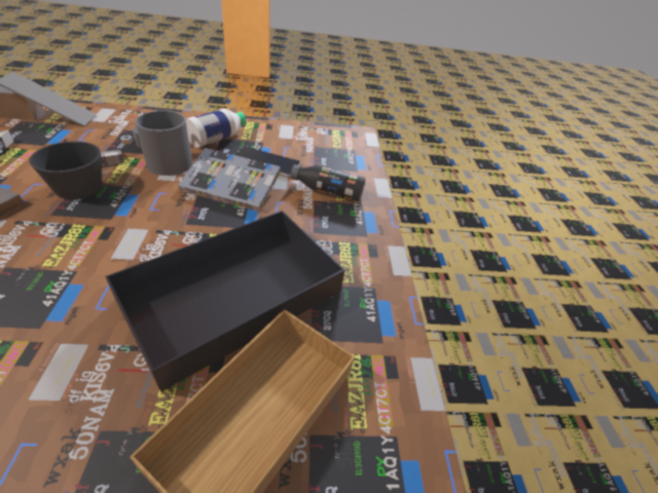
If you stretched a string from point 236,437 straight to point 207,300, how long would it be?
19.7 cm
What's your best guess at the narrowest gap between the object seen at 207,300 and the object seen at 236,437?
0.5 cm
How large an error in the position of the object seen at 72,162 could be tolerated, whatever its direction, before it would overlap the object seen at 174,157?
7.2 cm
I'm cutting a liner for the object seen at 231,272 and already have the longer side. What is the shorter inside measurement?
15.9 cm
